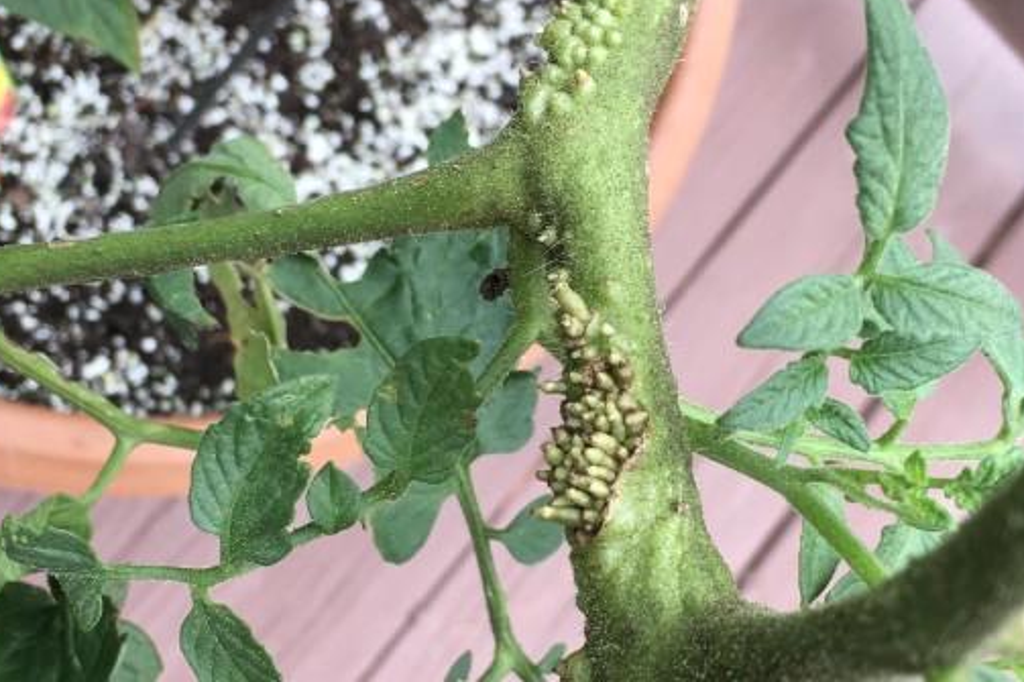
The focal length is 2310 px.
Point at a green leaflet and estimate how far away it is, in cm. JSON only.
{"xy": [896, 117], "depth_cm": 42.5}
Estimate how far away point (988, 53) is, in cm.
90.2
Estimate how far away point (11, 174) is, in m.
0.720
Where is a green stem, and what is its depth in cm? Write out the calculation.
Position in the image: (847, 452)
Edge pixels: (680, 412), (998, 452)
Size in the image = sqrt((998 - 680)^2 + (452 - 412)^2) = 321 px
Physical size ≈ 6.2 cm
Depth = focal length * physical size / size in the image = 2310 * 6.2 / 321 = 44.6 cm
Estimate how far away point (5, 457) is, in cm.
63.6
